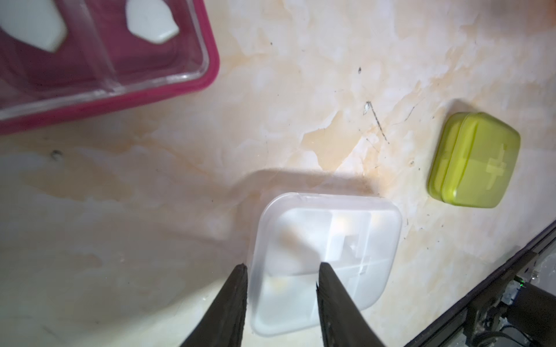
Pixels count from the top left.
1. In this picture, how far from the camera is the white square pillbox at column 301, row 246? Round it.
4 inches.
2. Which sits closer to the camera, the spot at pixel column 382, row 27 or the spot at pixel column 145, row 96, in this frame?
The spot at pixel column 145, row 96.
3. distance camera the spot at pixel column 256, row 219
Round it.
4 inches.
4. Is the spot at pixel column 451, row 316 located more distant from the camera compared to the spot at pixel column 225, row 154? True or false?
True.
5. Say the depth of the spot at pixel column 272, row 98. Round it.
4 inches.
